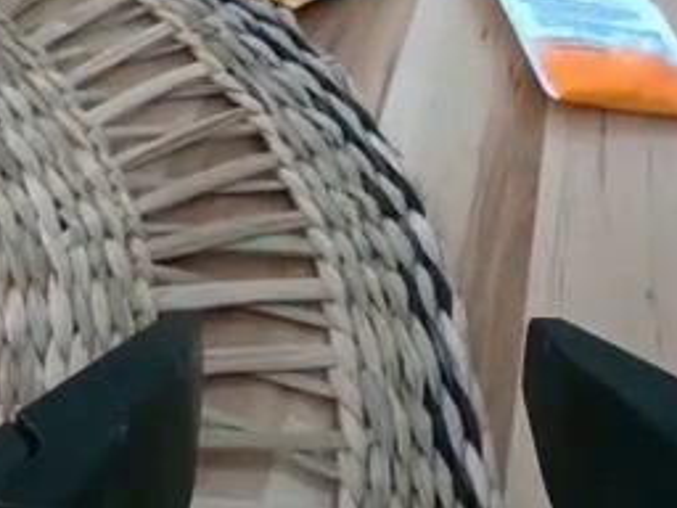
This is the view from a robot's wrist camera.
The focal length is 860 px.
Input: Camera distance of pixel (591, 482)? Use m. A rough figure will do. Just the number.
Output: 0.09
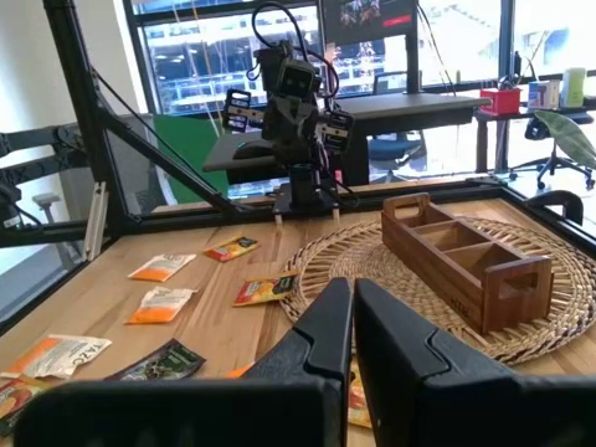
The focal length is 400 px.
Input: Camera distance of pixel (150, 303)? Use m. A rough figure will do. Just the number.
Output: 0.51
